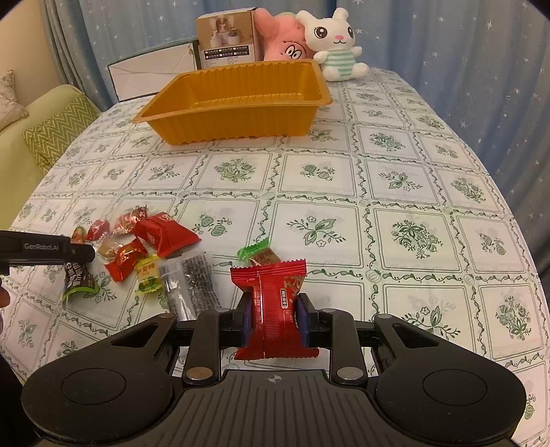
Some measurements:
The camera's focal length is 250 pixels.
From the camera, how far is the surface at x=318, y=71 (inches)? about 13.6in
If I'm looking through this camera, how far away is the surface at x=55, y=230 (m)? about 0.268m
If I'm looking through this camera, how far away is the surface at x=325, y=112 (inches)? about 15.1in
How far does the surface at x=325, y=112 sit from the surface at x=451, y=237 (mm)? about 282mm
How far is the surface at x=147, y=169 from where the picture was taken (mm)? about 326mm
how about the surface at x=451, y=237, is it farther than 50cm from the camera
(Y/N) N
